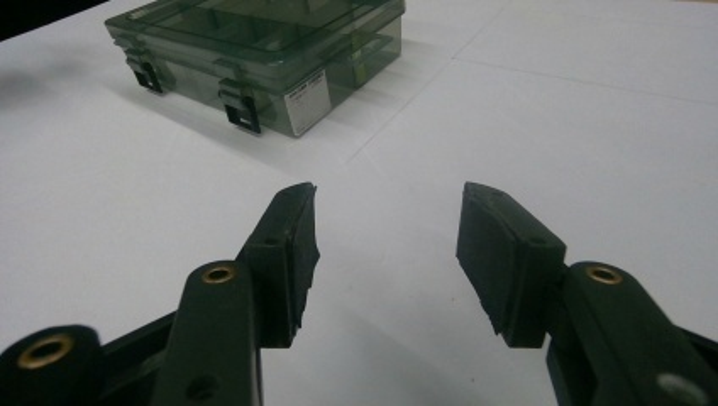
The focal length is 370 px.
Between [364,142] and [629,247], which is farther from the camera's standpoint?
[364,142]

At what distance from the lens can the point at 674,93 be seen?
0.728 feet

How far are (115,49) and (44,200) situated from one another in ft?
0.75

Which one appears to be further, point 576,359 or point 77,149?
point 77,149

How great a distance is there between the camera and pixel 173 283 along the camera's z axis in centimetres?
16.7

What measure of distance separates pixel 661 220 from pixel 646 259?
2.5 centimetres

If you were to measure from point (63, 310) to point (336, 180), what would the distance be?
5.50 inches

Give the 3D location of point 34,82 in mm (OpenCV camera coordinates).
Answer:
(-302, -113, 342)

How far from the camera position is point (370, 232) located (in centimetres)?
17.4

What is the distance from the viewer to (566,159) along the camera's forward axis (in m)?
0.19

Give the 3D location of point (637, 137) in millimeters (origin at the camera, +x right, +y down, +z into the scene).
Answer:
(152, -35, 198)

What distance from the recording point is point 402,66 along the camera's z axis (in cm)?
27.9

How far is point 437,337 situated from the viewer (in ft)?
0.45

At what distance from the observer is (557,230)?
162mm

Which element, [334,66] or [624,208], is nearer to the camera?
[624,208]

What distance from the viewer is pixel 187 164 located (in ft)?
0.75
